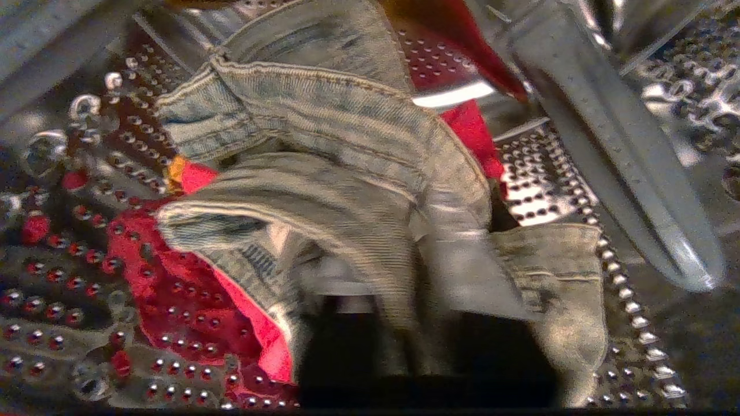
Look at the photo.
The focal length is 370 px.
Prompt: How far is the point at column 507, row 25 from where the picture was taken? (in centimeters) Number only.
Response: 39.7

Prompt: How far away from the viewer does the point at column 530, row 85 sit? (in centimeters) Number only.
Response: 41.5

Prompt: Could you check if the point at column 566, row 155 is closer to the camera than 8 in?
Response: no

